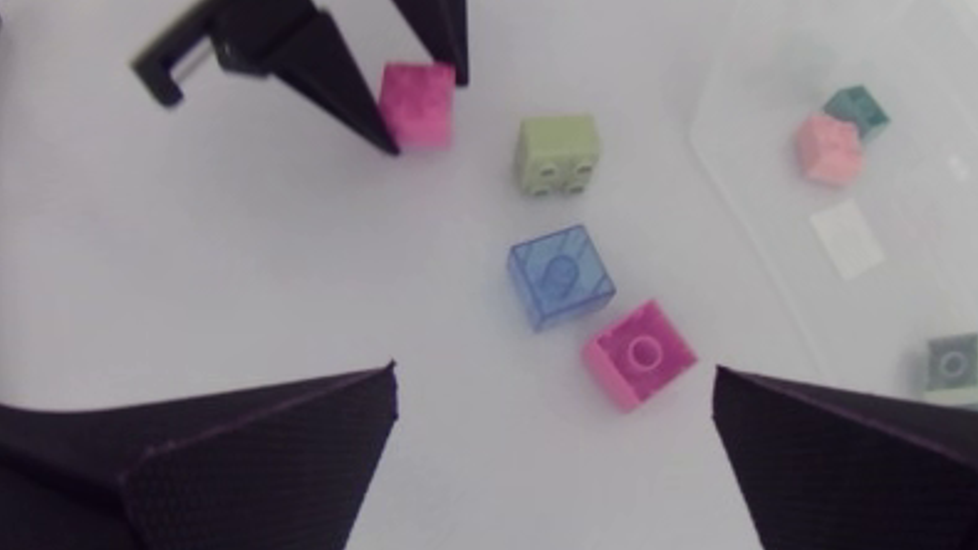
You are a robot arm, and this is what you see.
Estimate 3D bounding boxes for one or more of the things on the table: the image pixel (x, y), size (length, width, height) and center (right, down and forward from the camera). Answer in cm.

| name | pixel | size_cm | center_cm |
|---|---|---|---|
| light green block | [555, 154] | [3.2, 2.3, 3.2] | [2.8, -4.8, 24.0] |

